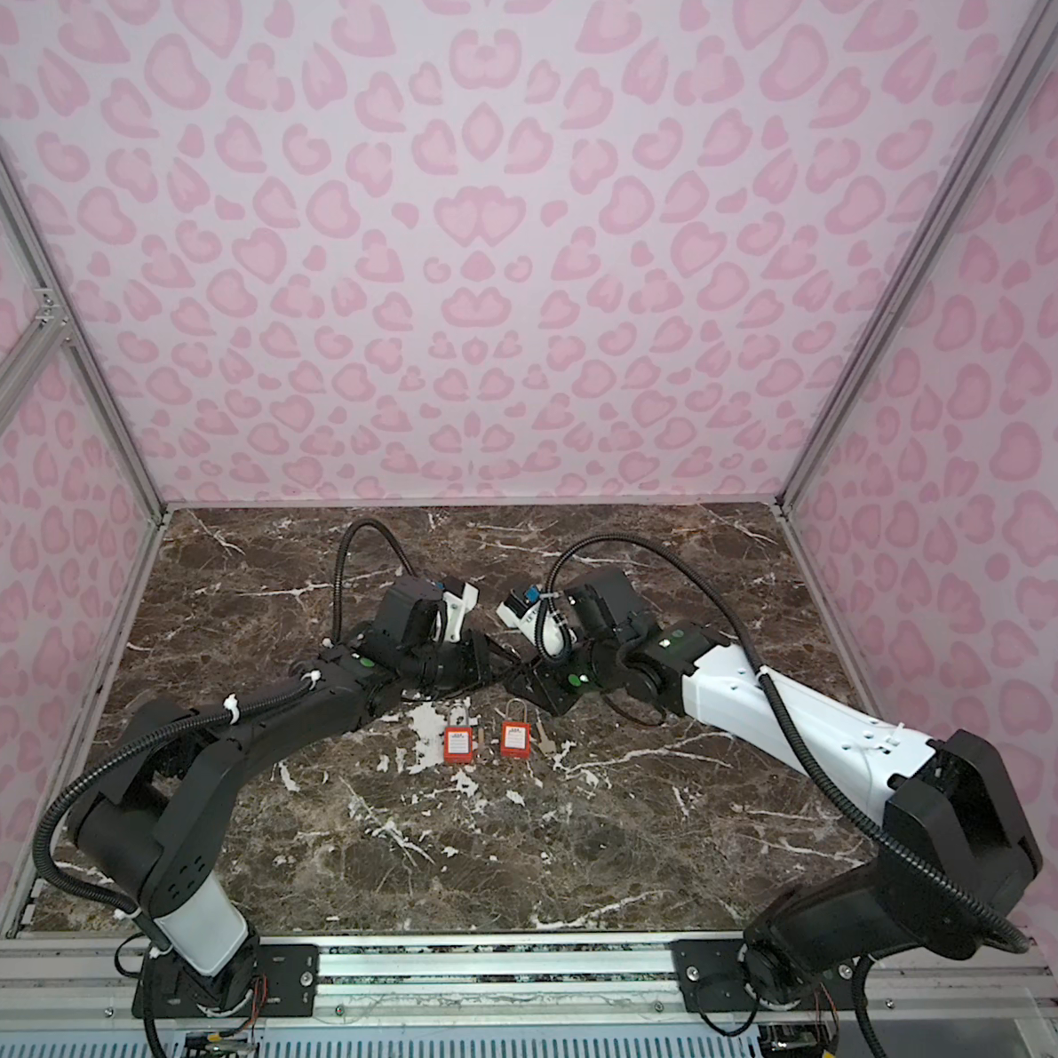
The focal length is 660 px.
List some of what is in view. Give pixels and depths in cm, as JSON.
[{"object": "aluminium base rail", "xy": [511, 984], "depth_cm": 75.9}]
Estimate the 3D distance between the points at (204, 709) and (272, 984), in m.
0.422
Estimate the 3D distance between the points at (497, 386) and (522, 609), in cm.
47.7
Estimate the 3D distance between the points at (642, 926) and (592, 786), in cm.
17.1
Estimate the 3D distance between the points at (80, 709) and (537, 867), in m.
0.719
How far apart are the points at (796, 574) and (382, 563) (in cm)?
70.3
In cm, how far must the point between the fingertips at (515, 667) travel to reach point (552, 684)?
11.3
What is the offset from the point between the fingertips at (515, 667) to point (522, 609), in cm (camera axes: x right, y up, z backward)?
-0.4, 8.2, 10.2
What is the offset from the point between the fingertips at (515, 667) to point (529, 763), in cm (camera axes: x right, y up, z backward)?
2.5, -14.2, -6.2
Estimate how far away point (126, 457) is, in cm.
114.3
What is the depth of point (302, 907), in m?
0.803
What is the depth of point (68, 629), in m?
1.009
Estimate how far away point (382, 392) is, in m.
1.087
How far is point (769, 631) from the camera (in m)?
1.054
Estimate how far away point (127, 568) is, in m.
1.192
